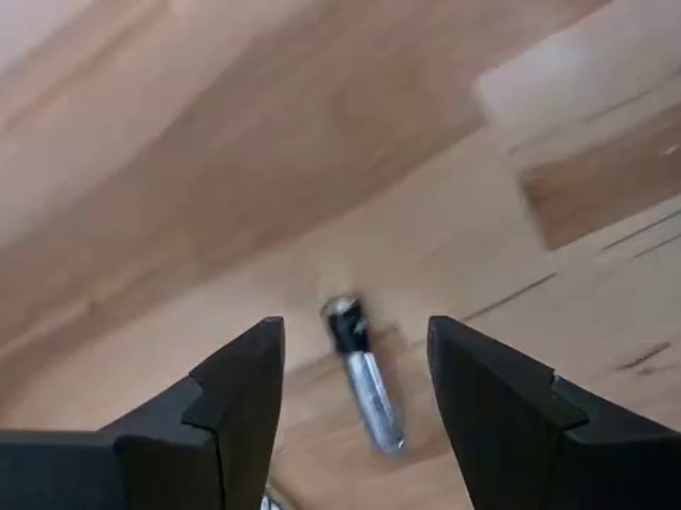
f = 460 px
Which of the spot at pixel [358, 155] or the spot at pixel [47, 381] is the shorter distance from the camera? -> The spot at pixel [358, 155]
Depth order question: does the spot at pixel [253, 468] come after the spot at pixel [605, 367] going away from the camera? Write 1 for yes and 0 for no. -> 0
Depth reading at the spot at pixel [414, 220]? Roughly is fine. -> 11 centimetres
For this image, determine the depth of the spot at pixel [283, 111]. Roughly is fine. -> 11 centimetres
In this picture, how far from the camera is the spot at pixel [368, 292]? Roughly is fine. -> 12 centimetres
